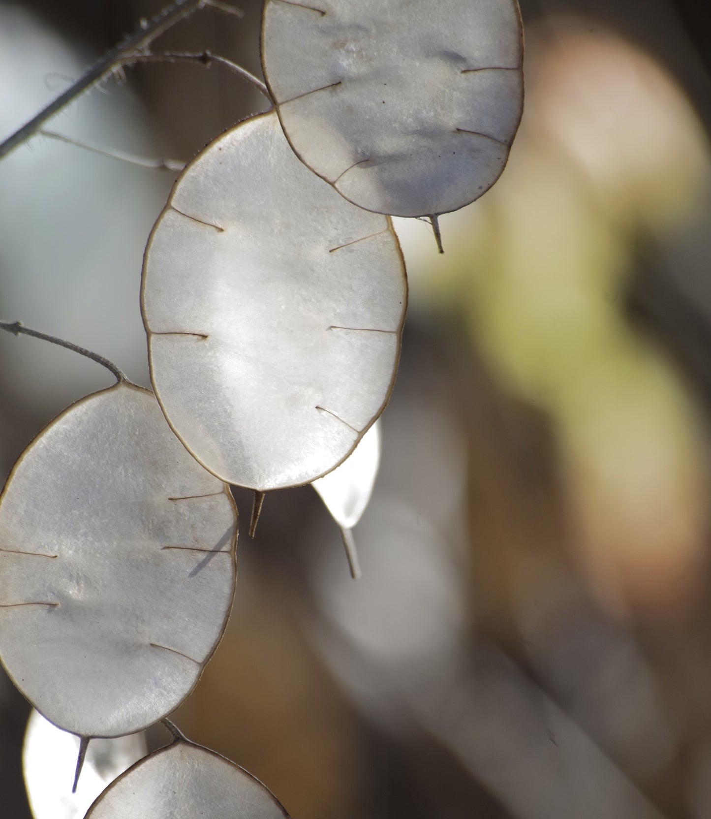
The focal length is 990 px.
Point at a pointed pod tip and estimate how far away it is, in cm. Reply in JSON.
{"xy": [80, 760], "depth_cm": 10.1}
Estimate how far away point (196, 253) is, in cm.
9.9
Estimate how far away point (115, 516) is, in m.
0.103
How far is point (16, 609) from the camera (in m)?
0.102
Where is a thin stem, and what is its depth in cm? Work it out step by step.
Pixel: (200, 59)
Opposite edges: (122, 59), (268, 88)
Apparent span = sqrt((268 - 122)**2 + (88 - 59)**2) = 149 px
Actual span ~ 1.7 cm
Depth = focal length * actual span / apparent span = 990 * 1.7 / 149 = 11.3 cm
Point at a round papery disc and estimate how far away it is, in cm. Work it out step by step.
Pixel: (270, 312)
Opposite edges: (254, 119), (287, 486)
Apparent span = sqrt((287 - 254)**2 + (486 - 119)**2) = 368 px
Actual span ~ 3.7 cm
Depth = focal length * actual span / apparent span = 990 * 3.7 / 368 = 10.0 cm
